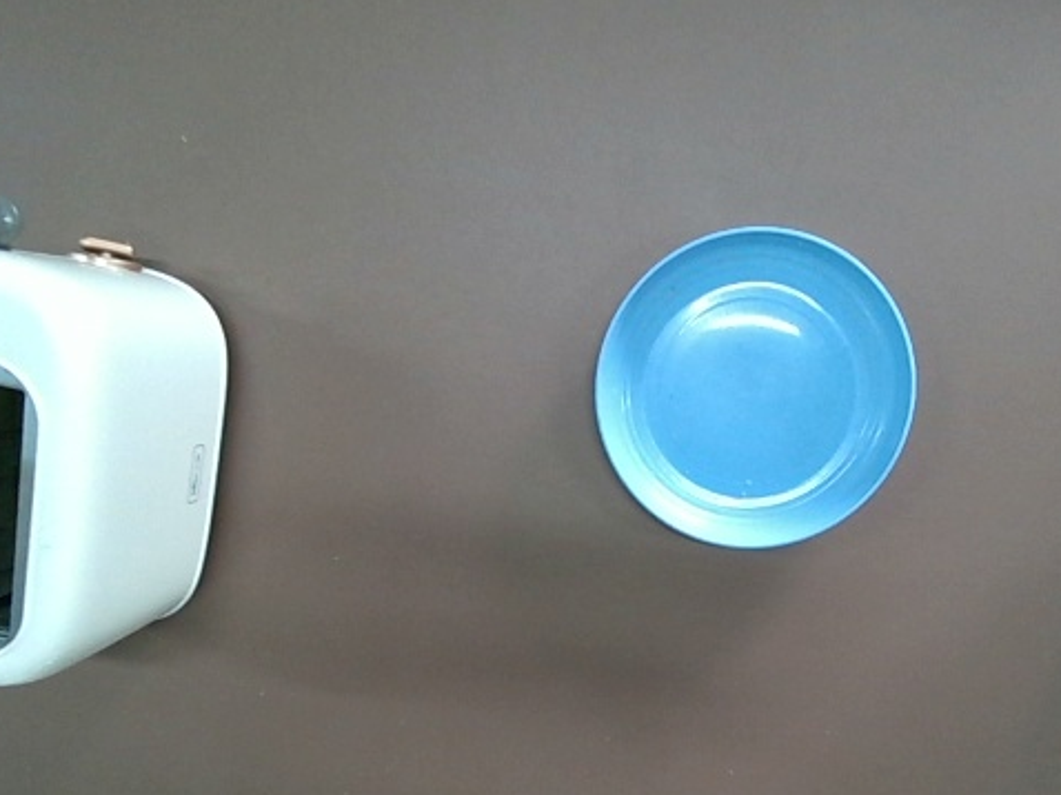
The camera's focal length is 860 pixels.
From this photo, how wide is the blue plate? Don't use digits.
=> one hundred ninety-seven millimetres
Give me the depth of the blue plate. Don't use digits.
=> five hundred fifty-four millimetres
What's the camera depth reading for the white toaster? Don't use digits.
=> four hundred fourteen millimetres
